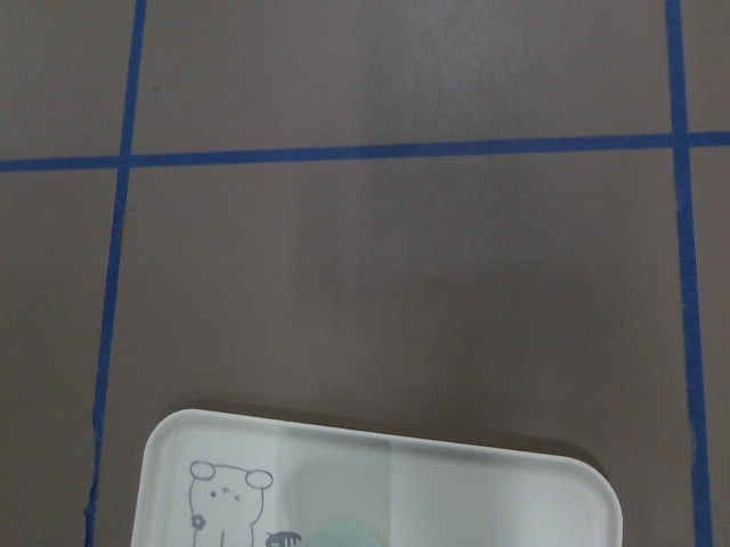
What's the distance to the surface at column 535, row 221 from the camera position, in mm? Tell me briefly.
It's roughly 355 mm from the lens.
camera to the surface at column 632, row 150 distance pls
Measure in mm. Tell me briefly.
351 mm or so.
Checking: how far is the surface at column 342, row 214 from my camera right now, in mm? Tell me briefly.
The surface at column 342, row 214 sits about 377 mm away.
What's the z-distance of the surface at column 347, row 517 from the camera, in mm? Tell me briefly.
Looks like 345 mm.
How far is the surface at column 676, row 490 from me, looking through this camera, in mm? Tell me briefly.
About 319 mm from the camera.
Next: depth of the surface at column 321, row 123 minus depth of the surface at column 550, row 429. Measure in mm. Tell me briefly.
The surface at column 321, row 123 sits 53 mm further back.
